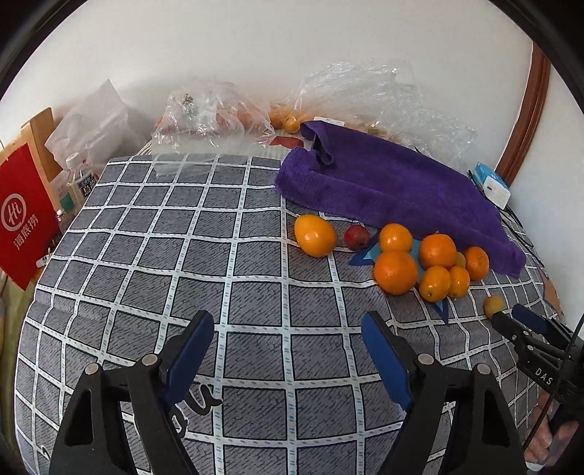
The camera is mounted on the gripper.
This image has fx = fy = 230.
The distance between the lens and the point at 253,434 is 96 millimetres.
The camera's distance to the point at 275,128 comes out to 386 millimetres.
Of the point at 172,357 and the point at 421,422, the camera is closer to the point at 421,422.
